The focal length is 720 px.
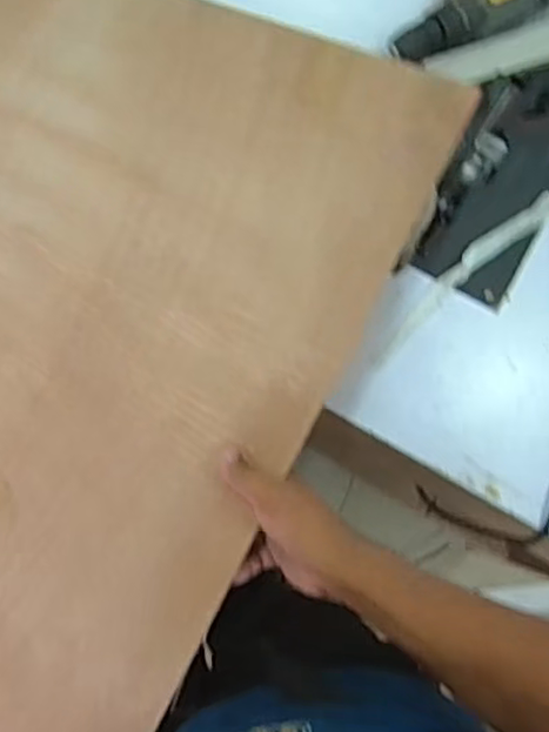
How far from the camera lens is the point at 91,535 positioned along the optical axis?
602mm

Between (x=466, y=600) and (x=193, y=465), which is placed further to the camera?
(x=193, y=465)

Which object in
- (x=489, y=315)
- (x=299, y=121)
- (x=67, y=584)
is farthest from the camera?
(x=489, y=315)

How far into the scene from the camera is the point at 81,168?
0.683 metres

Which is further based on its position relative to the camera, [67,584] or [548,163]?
[548,163]

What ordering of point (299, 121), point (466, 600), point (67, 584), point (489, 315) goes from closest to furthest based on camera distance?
point (466, 600), point (67, 584), point (299, 121), point (489, 315)

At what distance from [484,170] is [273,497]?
440 mm

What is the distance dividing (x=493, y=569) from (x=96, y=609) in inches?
47.80

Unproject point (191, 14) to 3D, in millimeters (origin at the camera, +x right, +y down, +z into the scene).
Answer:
(-83, -349, 693)

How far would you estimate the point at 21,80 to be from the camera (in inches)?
28.01

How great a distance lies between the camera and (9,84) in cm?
71.2

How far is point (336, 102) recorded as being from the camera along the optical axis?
66.0 cm

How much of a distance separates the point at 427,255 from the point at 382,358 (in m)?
0.113

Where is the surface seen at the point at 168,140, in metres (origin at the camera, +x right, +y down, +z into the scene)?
(-0.102, -0.218, 0.679)

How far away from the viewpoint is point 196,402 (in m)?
0.611

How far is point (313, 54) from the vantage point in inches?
26.28

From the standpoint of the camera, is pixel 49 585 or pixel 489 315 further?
pixel 489 315

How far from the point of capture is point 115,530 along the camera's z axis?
1.970 ft

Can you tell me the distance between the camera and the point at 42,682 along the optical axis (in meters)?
0.581

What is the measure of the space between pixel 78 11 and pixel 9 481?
0.478 m

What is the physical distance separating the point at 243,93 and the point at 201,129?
0.052 metres

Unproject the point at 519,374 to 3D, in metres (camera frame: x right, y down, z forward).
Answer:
(0.236, 0.007, 0.726)

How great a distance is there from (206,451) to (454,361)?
0.893 feet
